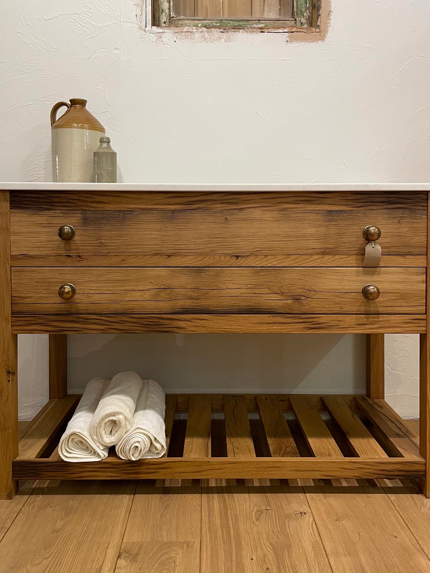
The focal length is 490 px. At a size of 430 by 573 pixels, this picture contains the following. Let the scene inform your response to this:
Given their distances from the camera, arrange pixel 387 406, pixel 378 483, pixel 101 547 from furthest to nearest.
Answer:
pixel 387 406, pixel 378 483, pixel 101 547

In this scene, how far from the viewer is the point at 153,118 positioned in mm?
1538

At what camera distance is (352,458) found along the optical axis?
111cm

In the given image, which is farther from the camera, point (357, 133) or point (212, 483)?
point (357, 133)

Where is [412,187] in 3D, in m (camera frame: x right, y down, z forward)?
(0.42, -0.21, 1.05)

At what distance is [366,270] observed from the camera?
109 cm

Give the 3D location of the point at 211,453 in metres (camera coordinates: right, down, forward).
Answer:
(-0.01, 0.45, 1.32)

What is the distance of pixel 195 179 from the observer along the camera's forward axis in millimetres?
1552

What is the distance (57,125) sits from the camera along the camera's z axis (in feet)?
4.25

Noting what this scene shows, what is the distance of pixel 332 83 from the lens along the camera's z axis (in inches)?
60.5

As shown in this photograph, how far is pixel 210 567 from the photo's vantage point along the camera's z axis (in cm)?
88

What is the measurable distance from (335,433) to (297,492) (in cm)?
33

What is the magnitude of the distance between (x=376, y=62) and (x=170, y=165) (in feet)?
2.35

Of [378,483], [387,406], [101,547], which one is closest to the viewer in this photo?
[101,547]

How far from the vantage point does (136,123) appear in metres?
1.54

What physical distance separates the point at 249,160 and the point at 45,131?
2.10 feet

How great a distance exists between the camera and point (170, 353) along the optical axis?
1.60 metres

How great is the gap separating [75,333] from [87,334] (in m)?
0.08

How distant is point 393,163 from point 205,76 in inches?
25.5

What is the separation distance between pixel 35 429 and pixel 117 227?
2.01ft

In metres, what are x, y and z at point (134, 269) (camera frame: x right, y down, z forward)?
(-0.18, -0.04, 1.08)

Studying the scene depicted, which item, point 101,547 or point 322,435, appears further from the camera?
point 322,435

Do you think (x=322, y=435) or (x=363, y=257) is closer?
(x=363, y=257)
